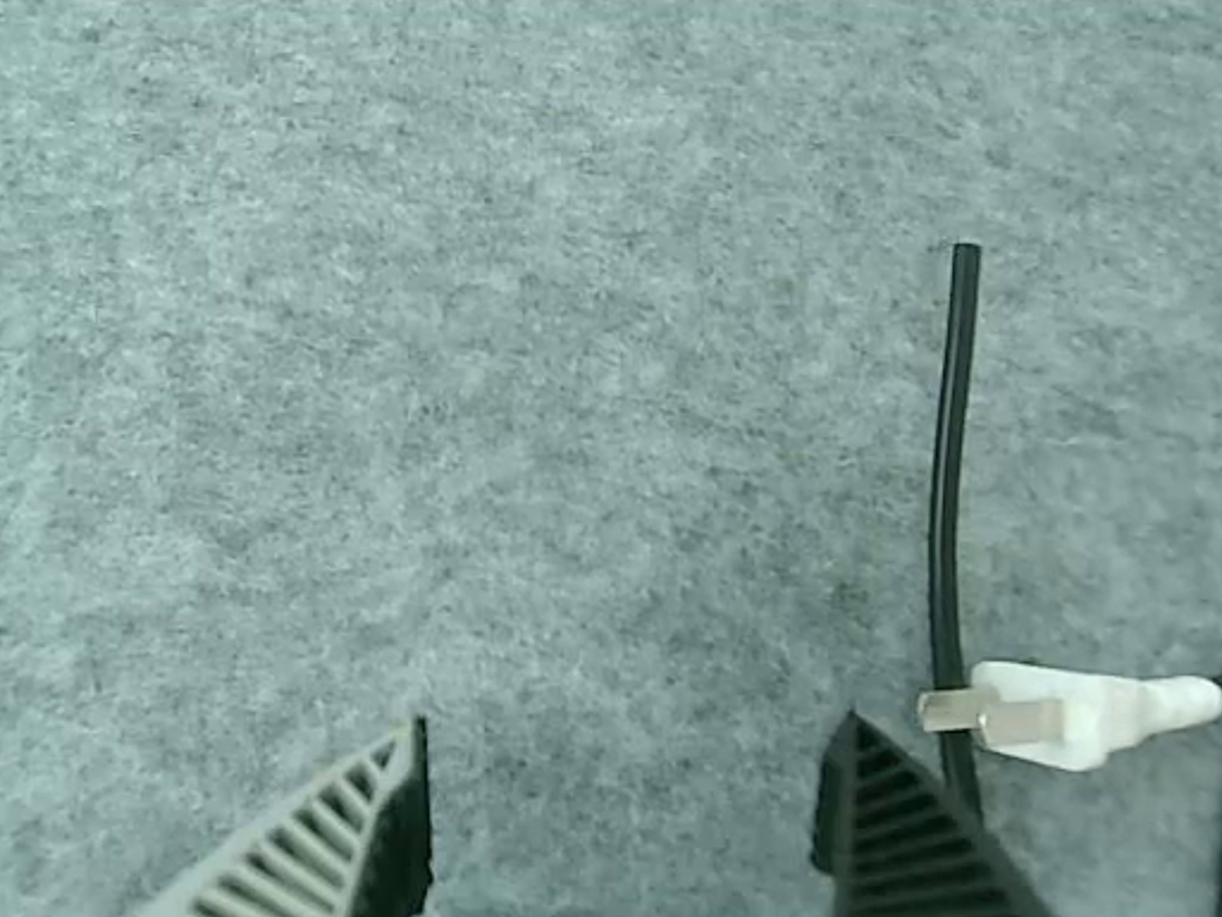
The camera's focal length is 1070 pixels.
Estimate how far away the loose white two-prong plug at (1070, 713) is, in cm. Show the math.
Physical span ≈ 1.5 cm
Edges: (1066, 770), (1074, 672)
Span in pixels = √((1074 - 1066)² + (770 - 672)²) = 98 px
Distance from the camera = focal length · physical span / span in pixels = 1070 · 1.5 / 98 = 16.4 cm
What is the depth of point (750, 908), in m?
0.166
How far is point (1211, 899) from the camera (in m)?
0.174
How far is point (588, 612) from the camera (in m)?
0.186
